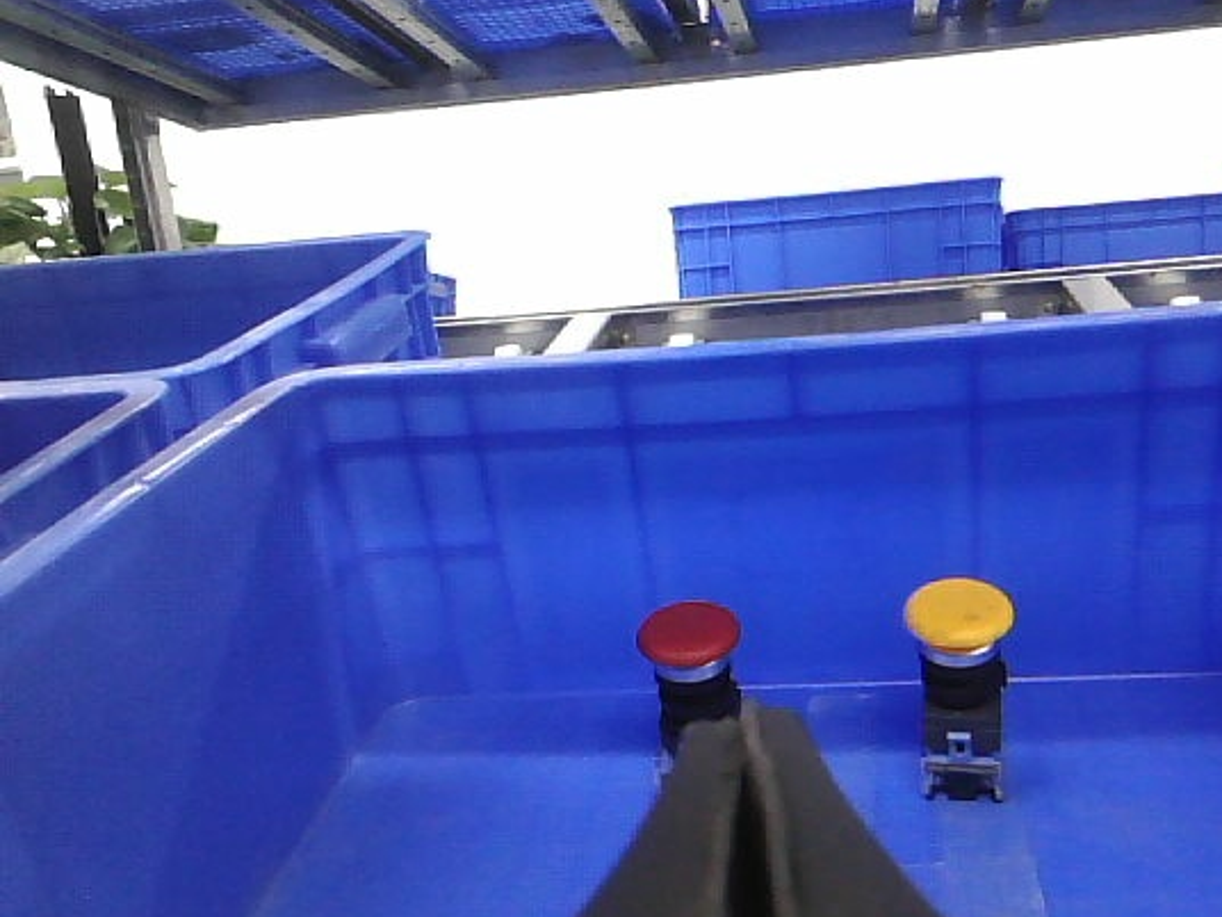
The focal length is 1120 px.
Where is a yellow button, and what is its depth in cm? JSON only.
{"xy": [954, 612], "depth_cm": 40.1}
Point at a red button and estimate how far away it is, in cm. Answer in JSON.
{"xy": [691, 633], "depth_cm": 41.5}
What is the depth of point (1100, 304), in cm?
101.9
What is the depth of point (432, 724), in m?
0.502
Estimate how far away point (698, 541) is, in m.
0.475
